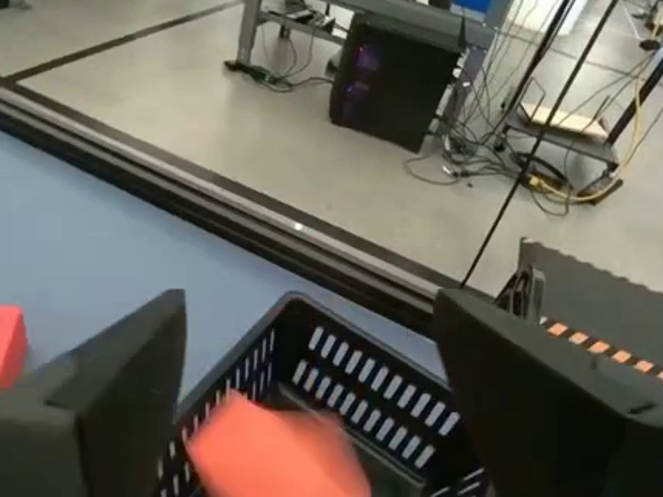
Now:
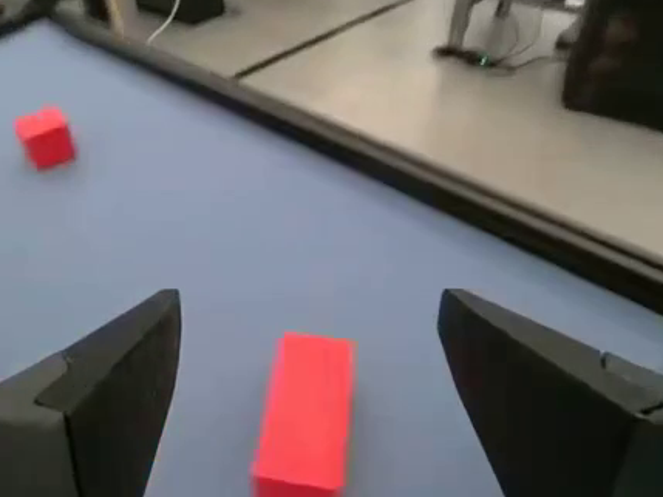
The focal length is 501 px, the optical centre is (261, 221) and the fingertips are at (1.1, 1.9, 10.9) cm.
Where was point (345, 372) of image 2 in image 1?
[8, 330]
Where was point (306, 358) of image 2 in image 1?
out of view
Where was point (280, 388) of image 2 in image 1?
out of view
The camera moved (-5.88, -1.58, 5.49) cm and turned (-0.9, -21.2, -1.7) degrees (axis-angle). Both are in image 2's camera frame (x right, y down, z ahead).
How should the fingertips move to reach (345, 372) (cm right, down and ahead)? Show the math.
Match in image 1: (8, 330)
Lens distortion: small
Corrected for the turn = (8, 330) rotated by (0.9, 21.2, 1.7) degrees = (210, 307)
Parallax in x = 210 − 345 = -135 px
Pixels from centre = 210 − 261 = -51 px
Depth = (focal length × move right − pixels from centre × move ahead) / parallax = (501 × (-5.88) − (-51) × 5.49) / (-135) = (-2945.88 − (-279.99)) / (-135) = -2665.89 / (-135) = 19.7 cm
Right of the camera = (x − centre x) × depth / focal length = (345 − 261) × 19.7 / 501 = 3.3 cm
Down from the camera = (y − centre y) × depth / focal length = (372 − 221) × 19.7 / 501 = 5.9 cm
Offset = (right, down, depth) − fingertips = (3.3, 5.9, 19.7) − (1.1, 1.9, 10.9) = (2.2, 4.0, 8.8) cm
Between the fingers? no
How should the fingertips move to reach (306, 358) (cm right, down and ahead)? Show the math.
Match in image 1: out of view, so can't triangulate
Estimated depth ≈ 20.0 cm
Right of the camera = (x − centre x) × depth / focal length = (306 − 261) × 20.0 / 501 = 1.8 cm
Down from the camera = (y − centre y) × depth / focal length = (358 − 221) × 20.0 / 501 = 5.5 cm
Offset = (right, down, depth) − fingertips = (1.8, 5.5, 20.0) − (1.1, 1.9, 10.9) = (0.7, 3.6, 9.1) cm
Between the fingers? no
